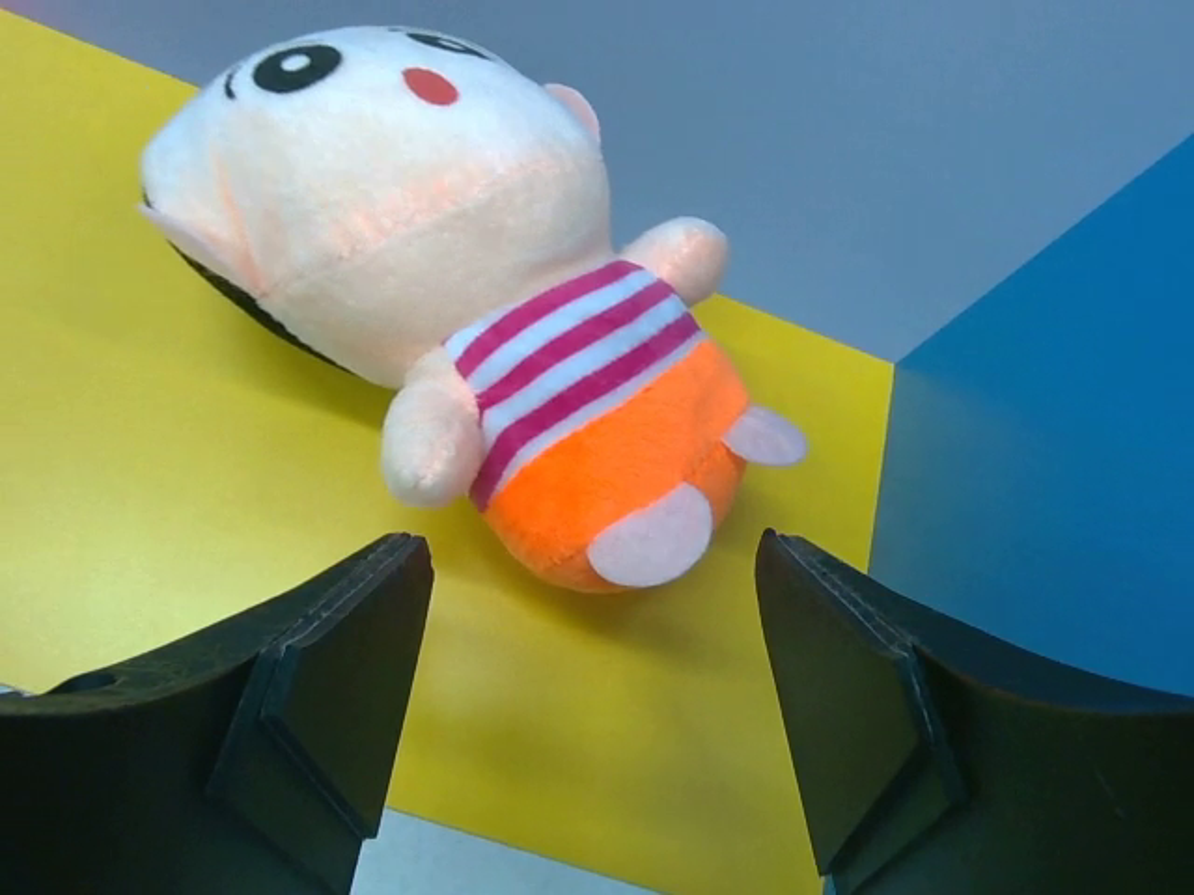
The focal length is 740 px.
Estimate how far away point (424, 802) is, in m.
0.199
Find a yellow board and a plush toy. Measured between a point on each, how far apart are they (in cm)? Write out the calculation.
Yellow board: at (189, 465), depth ~ 21.7 cm
Plush toy: at (379, 187), depth ~ 16.9 cm
Offset across the image ~ 9.6 cm
Depth offset = 21.7 - 16.9 = 4.8 cm
Total distance = sqrt(offset across the image**2 + depth offset**2) = sqrt(9.6**2 + 4.8**2) = 10.7 cm
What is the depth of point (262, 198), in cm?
17.0
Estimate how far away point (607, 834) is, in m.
0.207
